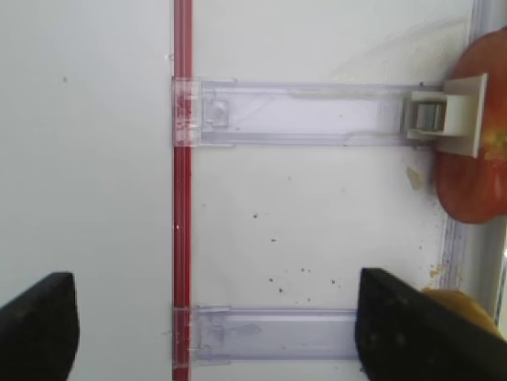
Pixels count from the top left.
how far is the red tomato slice @ (475, 173) in front of gripper along the direction its pointing
Use centimeters. Just the number.
10.6
Gripper-to-red tomato slice @ (475, 173) alignment offset, please. Use centimeters. Just the number. Count right and down as positive.
(12.7, -0.1)
Checking alignment with the red strip @ (183, 183): does the arm go left or right?
left
depth from camera for the red strip @ (183, 183)
Use centimeters. Just the number.
26.6
